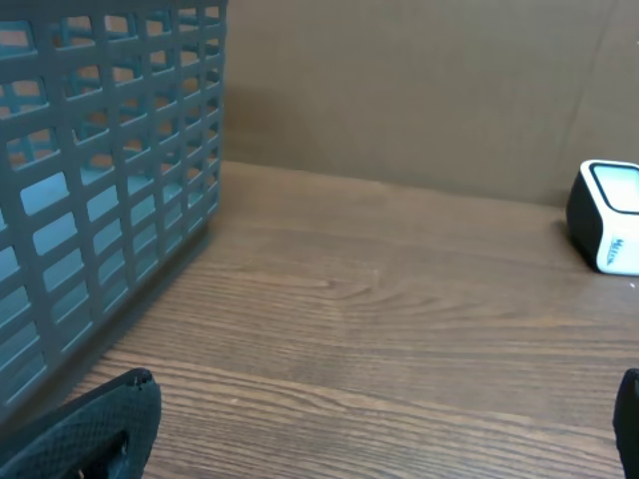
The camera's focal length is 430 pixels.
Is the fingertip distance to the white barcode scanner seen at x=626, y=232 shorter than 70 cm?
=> Yes
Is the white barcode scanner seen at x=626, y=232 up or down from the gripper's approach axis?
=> Down
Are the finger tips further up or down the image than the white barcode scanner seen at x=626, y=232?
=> Down
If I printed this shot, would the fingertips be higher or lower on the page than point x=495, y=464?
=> Higher
